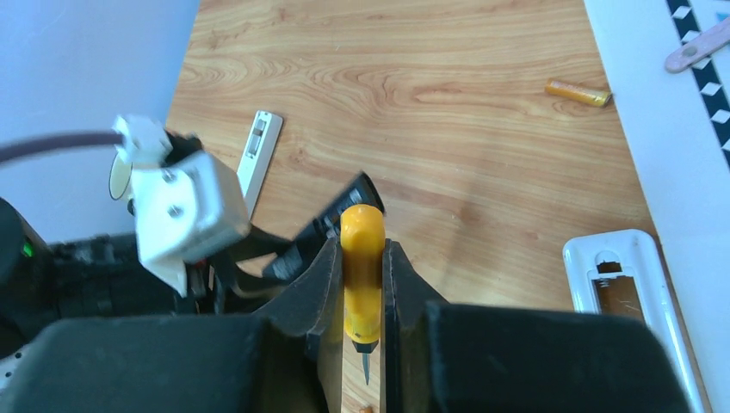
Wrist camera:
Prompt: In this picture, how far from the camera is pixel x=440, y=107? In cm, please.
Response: about 33.3 cm

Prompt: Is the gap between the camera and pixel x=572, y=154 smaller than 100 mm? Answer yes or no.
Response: no

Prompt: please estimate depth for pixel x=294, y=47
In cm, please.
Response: about 48.5 cm

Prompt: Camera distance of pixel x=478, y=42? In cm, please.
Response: about 31.9 cm

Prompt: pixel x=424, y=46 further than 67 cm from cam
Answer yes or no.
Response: no

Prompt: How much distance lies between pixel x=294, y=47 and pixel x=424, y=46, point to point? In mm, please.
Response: about 206 mm

